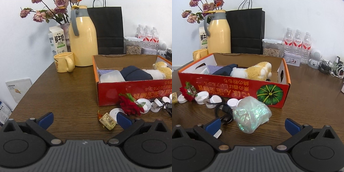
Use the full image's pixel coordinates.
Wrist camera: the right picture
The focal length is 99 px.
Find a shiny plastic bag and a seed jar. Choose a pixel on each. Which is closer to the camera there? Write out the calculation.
Shiny plastic bag: pixel (250, 113), depth ≈ 15.5 cm
Seed jar: pixel (271, 48), depth ≈ 51.5 cm
Comparison: 15.5 < 51.5
Closer to the camera: shiny plastic bag
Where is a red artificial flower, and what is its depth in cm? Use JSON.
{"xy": [185, 91], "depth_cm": 21.6}
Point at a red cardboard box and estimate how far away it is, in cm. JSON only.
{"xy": [233, 87], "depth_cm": 23.0}
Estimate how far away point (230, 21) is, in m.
0.491
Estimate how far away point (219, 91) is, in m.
0.248
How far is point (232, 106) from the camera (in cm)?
22.7
